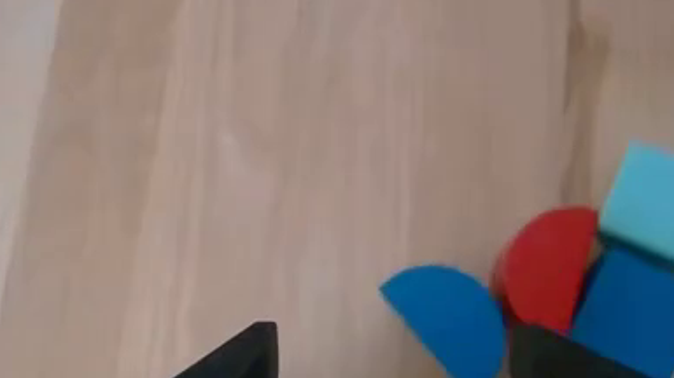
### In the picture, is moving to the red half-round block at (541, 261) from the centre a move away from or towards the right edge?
towards

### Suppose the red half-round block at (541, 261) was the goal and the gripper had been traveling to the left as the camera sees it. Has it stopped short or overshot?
overshot

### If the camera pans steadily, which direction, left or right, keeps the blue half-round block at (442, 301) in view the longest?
right

